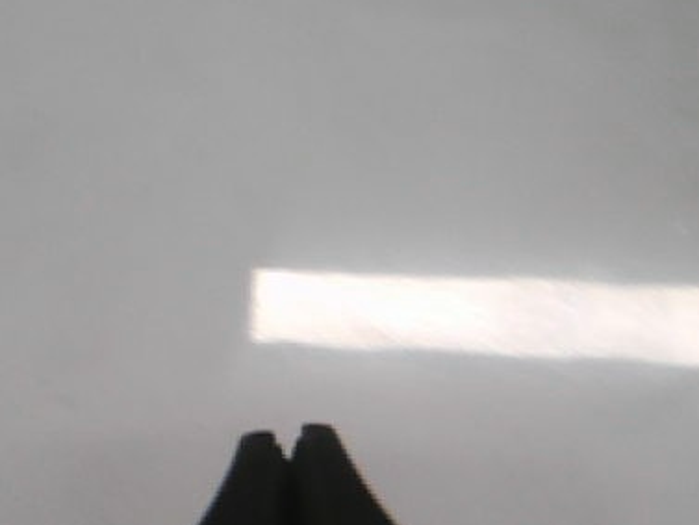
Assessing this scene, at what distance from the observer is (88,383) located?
0.232m

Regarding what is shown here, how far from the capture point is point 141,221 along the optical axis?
255mm

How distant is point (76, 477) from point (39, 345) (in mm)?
39

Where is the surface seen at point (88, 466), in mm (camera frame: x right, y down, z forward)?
(-65, 50, 222)

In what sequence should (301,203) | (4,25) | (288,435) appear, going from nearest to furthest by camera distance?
(288,435), (301,203), (4,25)

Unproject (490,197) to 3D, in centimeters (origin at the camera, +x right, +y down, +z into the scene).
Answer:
(3.8, -1.7, 24.7)

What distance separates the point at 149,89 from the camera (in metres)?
0.279

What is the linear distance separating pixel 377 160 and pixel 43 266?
9.9 cm

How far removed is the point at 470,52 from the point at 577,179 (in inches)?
2.08

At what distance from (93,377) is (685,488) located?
143 millimetres

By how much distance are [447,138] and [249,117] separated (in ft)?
0.194

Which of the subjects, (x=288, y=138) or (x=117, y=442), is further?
(x=288, y=138)

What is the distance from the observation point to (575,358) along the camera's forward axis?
0.223 meters

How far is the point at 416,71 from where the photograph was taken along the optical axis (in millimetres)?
270

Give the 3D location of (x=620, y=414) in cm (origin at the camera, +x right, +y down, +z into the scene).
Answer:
(6.2, 3.5, 21.6)

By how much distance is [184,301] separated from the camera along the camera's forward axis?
24.1 centimetres

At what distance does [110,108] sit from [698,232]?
17.1 cm

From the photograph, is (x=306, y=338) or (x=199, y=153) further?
(x=199, y=153)

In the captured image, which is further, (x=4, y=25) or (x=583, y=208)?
(x=4, y=25)

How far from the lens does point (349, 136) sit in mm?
262

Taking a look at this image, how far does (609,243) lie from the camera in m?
0.236

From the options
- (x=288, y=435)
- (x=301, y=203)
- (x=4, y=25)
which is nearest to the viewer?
(x=288, y=435)

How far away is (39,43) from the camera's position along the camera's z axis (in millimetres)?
293
